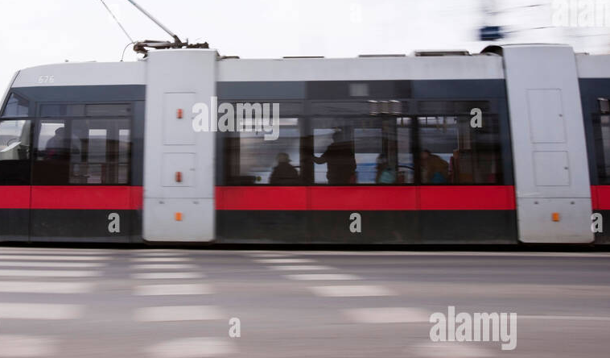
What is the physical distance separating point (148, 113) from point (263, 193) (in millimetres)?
2397

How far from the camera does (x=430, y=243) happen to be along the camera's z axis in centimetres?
969

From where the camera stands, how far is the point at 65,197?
9309 mm

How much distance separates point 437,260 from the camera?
8251 mm

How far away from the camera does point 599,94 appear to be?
32.9ft

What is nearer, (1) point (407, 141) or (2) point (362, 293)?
(2) point (362, 293)

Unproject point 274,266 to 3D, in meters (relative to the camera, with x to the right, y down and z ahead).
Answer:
(-0.42, 1.13, 7.44)

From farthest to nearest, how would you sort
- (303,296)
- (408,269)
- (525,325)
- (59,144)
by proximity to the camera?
(59,144), (408,269), (303,296), (525,325)

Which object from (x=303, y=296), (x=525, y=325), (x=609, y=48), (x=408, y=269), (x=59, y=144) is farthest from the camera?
(x=609, y=48)

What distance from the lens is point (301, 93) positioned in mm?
9622

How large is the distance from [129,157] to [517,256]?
633 cm

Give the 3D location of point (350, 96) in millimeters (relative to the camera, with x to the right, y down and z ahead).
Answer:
(741, -1388, 9631)

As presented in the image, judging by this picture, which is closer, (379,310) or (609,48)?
(379,310)

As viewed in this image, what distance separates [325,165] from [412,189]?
4.83 feet

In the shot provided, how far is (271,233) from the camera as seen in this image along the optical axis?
31.2ft

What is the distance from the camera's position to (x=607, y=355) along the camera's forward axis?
12.4 ft

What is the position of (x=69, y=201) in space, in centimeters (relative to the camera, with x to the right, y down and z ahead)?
(-401, 38, 931)

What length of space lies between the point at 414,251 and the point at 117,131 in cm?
538

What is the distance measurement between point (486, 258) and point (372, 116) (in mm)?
2811

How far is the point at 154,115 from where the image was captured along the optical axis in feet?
31.0

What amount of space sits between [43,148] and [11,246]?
1820 mm

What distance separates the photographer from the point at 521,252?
9.66 meters
